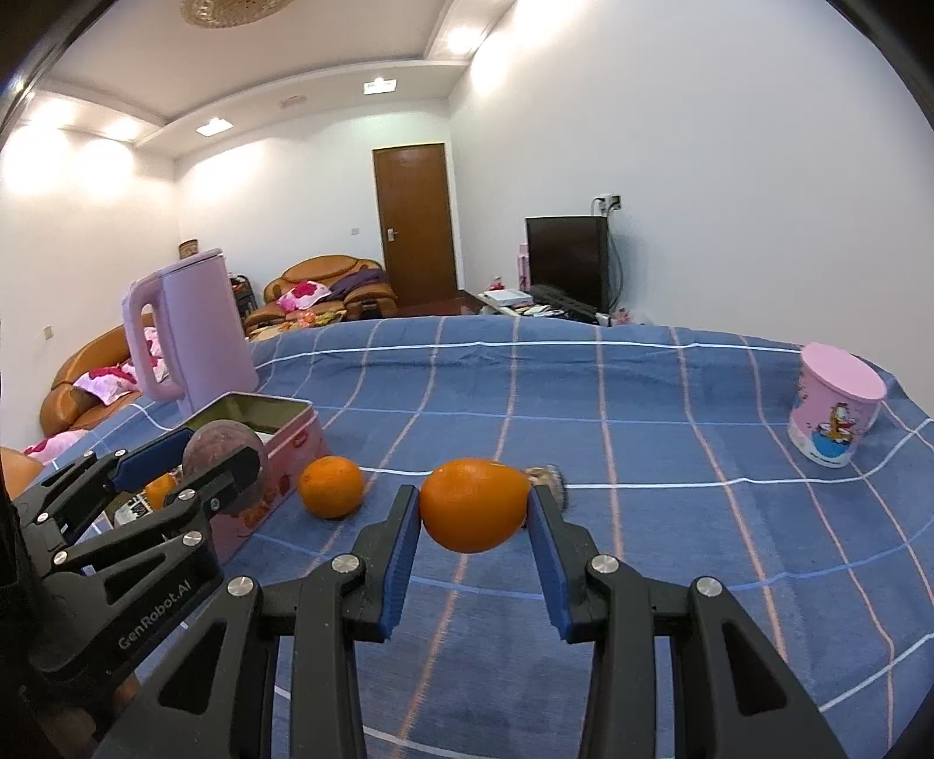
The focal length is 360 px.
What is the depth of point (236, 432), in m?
0.15
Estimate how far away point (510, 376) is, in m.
0.36
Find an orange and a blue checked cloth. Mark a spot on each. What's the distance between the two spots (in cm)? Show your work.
Orange: pixel (471, 504), depth ≈ 11.0 cm
Blue checked cloth: pixel (663, 428), depth ≈ 28.6 cm
Offset in the image plane ≈ 17.1 cm
Depth offset = 28.6 - 11.0 = 17.6 cm
Distance = √(offset in the image plane² + depth offset²) = √(17.1² + 17.6²) = 24.5 cm
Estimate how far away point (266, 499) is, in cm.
22.5
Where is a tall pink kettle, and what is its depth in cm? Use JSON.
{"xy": [196, 317], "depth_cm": 34.6}
